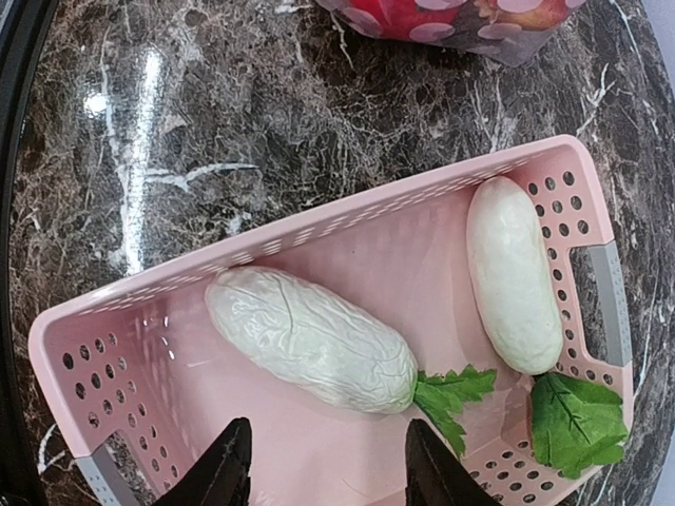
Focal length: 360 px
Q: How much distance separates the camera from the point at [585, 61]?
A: 266 mm
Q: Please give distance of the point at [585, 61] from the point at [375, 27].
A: 261 mm
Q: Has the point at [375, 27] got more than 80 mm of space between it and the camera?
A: yes
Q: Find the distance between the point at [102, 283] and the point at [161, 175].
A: 78 mm
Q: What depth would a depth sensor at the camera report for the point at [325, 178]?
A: 221 mm
